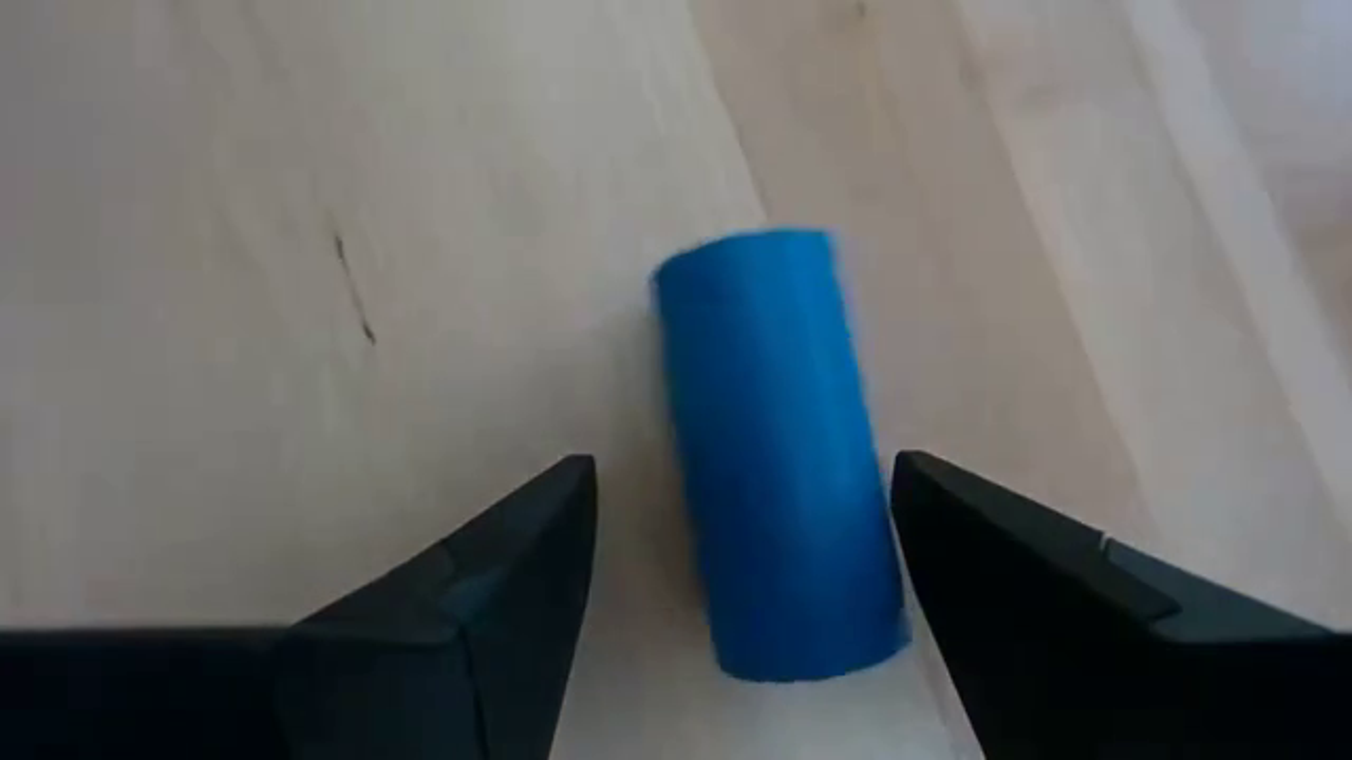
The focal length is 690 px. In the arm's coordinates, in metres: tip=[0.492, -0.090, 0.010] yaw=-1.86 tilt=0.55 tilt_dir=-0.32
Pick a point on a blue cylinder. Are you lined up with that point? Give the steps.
Blue cylinder: at (774, 448)
Where the gripper would land: (739, 490)
Offset right in the picture ≈ 0.003 m
Offset up in the picture ≈ 0.005 m
Picture right, in the arm's axes = (cos(yaw), sin(yaw)) = (cos(-1.86), sin(-1.86)) = (-0.285, -0.958)
Picture up, in the arm's axes = (-sin(yaw), cos(yaw)) = (0.958, -0.285)
Move = offset right * picture right + offset up * picture up = 0.003 * (-0.285, -0.958) + 0.005 * (0.958, -0.285) = (0.004, -0.004) m
Goal = tip + move = (0.492, -0.090) + (0.004, -0.004) = (0.496, -0.094) m
Distance to move = sqrt(0.004^2 + (-0.004)^2) = 0.006 m
Lined up (within 0.02 m)? 0.006 < 0.02, so yes
